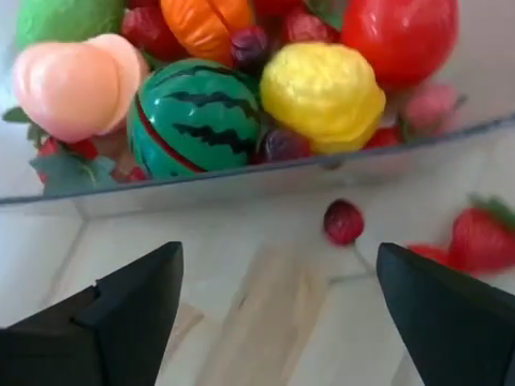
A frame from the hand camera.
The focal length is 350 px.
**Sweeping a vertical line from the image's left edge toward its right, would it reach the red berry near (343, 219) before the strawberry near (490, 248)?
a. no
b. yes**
b. yes

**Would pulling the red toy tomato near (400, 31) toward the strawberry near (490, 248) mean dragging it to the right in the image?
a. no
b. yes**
b. yes

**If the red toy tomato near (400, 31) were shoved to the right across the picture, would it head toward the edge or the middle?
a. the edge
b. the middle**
a. the edge

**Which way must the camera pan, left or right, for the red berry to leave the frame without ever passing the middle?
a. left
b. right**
a. left

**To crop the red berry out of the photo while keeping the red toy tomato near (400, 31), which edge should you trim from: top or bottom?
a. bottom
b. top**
a. bottom

